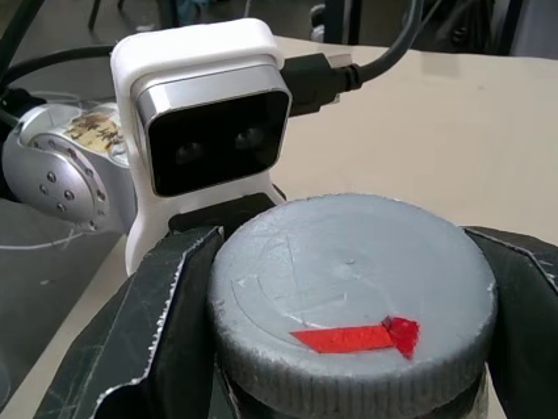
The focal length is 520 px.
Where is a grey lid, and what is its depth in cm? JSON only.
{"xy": [348, 276], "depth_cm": 8.2}
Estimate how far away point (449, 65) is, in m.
0.63
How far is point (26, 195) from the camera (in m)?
0.26
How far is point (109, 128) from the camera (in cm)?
24.2
